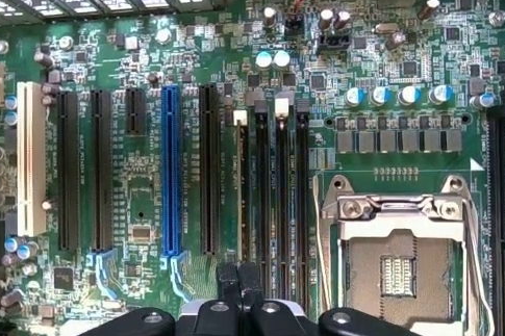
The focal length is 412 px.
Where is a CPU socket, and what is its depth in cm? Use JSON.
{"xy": [397, 268], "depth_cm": 20.6}
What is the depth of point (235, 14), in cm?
22.3
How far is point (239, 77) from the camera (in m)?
0.222
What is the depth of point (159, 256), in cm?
22.9
